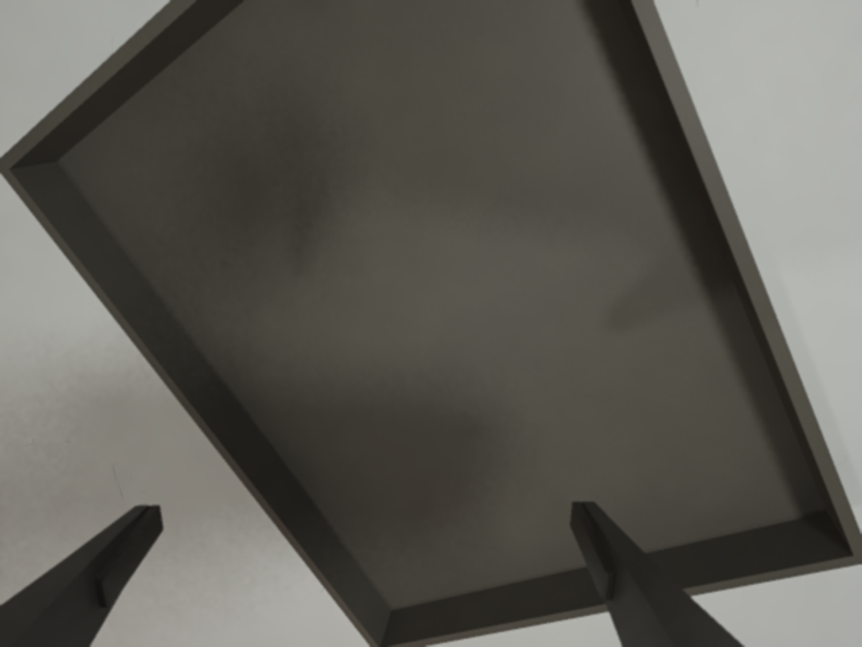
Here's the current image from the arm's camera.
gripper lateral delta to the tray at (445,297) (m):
0.022 right
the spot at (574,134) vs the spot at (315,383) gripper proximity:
spot at (315,383)
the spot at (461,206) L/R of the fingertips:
right
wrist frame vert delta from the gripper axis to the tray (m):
0.036 up
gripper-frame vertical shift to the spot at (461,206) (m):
0.066 up
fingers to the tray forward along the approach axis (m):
0.069
